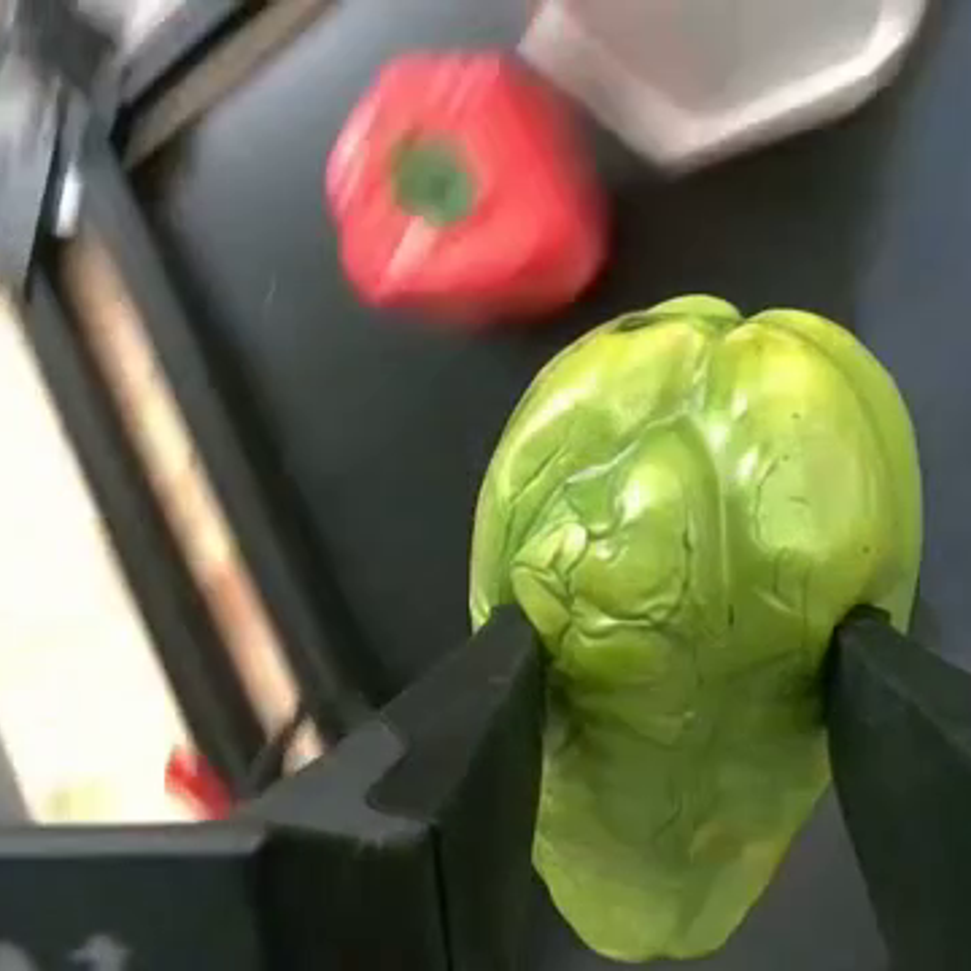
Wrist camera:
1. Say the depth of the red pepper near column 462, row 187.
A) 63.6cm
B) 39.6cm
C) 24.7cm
C
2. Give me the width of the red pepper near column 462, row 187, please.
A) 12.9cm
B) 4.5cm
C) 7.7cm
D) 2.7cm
C
